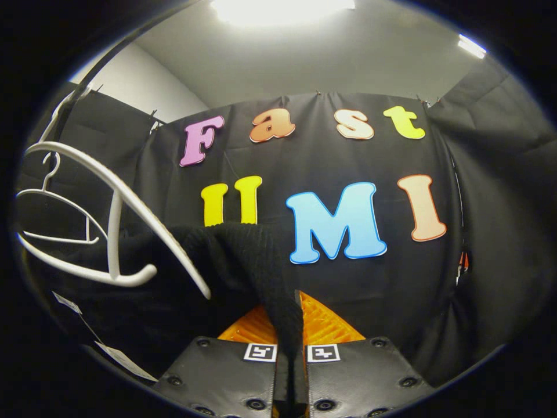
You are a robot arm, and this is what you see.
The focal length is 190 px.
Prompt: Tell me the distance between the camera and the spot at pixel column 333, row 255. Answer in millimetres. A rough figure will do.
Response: approximately 598 mm

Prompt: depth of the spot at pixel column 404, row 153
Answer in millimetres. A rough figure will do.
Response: approximately 642 mm

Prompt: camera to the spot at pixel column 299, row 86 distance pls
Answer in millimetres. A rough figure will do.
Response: approximately 2065 mm

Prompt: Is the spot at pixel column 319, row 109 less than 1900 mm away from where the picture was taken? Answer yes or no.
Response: yes

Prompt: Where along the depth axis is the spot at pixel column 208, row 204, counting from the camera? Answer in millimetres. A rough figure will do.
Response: approximately 769 mm

